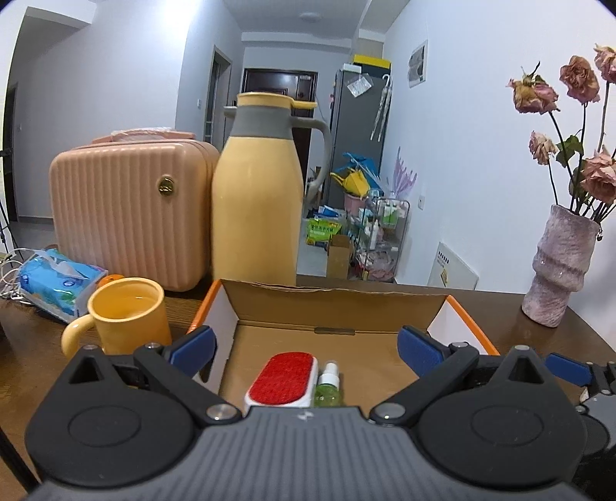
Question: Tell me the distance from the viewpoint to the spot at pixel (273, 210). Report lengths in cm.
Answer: Around 38.8 cm.

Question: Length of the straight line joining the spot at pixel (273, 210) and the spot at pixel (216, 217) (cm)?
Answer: 8.4 cm or so.

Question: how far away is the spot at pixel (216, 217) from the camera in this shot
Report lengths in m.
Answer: Estimated at 0.392 m.

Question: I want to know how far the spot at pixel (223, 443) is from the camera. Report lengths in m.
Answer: I'd say 0.048 m.

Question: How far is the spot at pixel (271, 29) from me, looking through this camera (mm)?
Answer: Roughly 3302 mm from the viewpoint.

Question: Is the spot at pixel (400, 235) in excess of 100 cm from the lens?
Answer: yes

